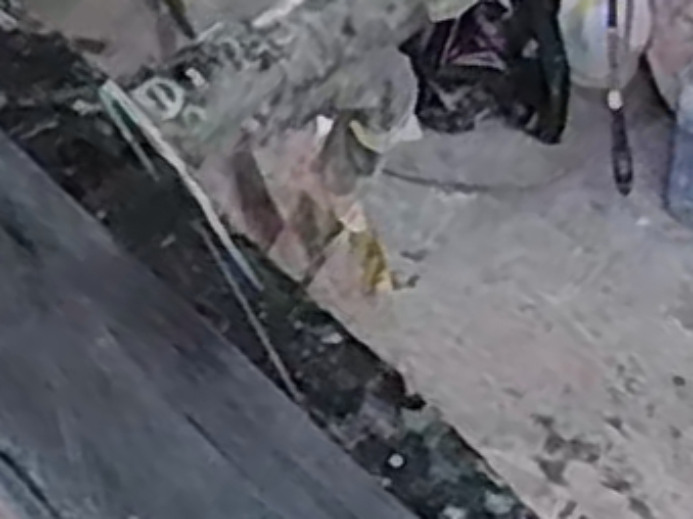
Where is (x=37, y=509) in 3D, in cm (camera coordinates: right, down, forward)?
(-4.9, 4.0, 21.1)

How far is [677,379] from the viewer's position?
48.69 inches

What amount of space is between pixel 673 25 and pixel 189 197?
115.0 centimetres

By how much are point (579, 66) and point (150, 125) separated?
1.218 meters

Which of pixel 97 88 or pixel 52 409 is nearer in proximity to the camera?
pixel 52 409

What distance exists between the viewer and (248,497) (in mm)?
219

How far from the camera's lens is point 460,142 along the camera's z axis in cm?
149.6

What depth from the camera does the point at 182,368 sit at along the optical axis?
23.8 cm

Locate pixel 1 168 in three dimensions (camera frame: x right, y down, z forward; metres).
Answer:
(-0.071, -0.019, 0.271)

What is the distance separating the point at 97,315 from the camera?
9.63 inches

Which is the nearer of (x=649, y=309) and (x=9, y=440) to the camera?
(x=9, y=440)

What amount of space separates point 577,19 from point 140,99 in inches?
46.69

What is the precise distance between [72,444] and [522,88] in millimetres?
1308

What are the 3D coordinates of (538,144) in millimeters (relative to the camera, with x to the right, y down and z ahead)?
(215, -130, 1475)

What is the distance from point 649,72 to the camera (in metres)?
1.466

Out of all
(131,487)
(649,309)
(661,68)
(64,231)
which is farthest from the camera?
(661,68)

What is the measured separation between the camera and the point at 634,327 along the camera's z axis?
1286mm

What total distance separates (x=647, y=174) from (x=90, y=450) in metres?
1.289

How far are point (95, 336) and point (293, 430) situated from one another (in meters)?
0.041

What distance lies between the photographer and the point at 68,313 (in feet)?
0.798

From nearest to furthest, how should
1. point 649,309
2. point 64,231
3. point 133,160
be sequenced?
point 64,231 < point 133,160 < point 649,309

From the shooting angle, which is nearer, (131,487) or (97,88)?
(131,487)

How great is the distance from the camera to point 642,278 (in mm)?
1328
